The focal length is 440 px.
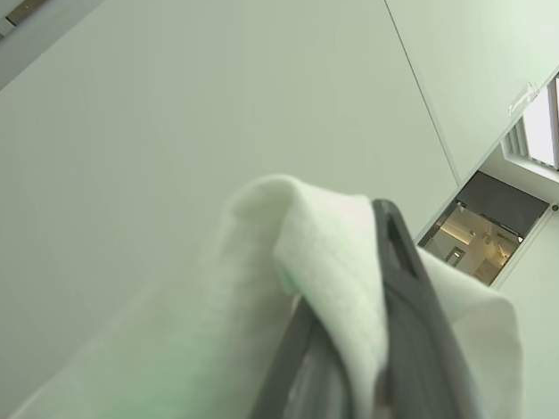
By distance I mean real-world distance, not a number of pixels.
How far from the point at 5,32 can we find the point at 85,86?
0.340ft

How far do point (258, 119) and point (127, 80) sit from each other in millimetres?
231

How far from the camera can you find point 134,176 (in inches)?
27.82

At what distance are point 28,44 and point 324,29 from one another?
46.3 cm

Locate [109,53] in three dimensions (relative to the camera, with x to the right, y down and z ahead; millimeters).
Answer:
(-224, -209, 611)

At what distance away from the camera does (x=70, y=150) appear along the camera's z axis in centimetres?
63.9

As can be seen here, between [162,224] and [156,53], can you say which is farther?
[162,224]

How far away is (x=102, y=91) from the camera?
2.058 ft

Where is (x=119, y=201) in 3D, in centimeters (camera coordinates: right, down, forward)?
(-23.9, -1.2, 71.2)

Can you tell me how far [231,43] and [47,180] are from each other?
0.329 meters

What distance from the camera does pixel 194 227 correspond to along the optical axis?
803 millimetres

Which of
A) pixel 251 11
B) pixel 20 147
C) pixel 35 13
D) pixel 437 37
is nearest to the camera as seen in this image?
pixel 35 13

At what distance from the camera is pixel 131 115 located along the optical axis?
665 millimetres

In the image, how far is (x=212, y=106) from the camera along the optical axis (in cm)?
72.9

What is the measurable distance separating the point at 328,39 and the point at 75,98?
0.441m

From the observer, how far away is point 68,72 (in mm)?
596

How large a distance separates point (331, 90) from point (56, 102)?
47.3cm

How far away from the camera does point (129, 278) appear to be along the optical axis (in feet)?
2.567

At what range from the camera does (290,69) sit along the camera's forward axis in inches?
30.84

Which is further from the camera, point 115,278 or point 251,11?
point 115,278

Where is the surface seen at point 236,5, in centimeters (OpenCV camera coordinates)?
(-6.5, -31.7, 68.0)

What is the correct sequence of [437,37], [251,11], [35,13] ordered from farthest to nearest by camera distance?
[437,37] > [251,11] > [35,13]

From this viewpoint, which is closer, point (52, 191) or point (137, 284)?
point (52, 191)
